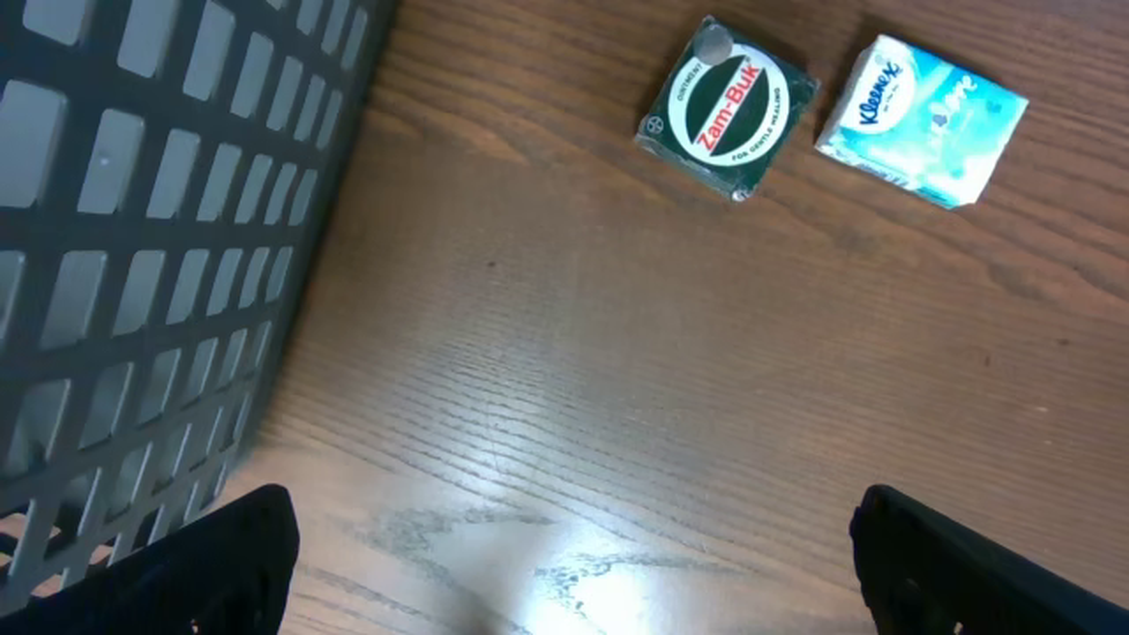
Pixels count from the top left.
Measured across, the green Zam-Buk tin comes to 6 cm.
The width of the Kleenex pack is 7 cm.
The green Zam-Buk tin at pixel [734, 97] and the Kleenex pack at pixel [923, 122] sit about 9 cm from each other.
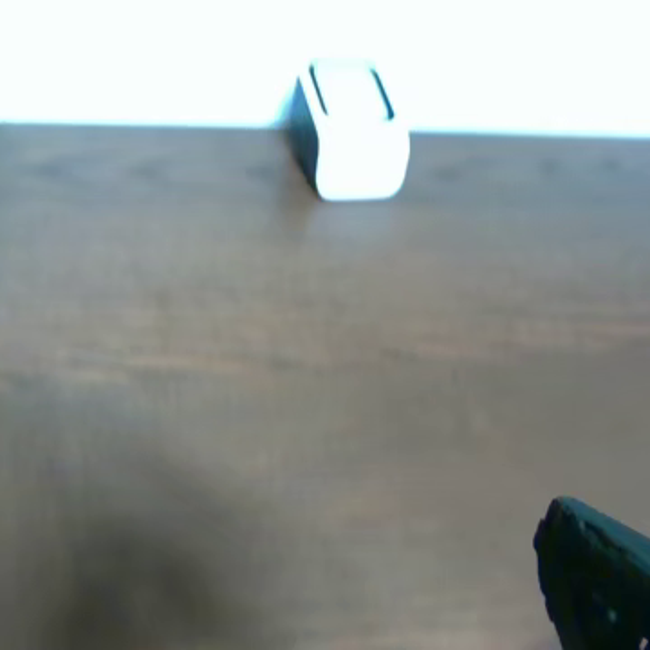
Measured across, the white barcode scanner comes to 12 cm.
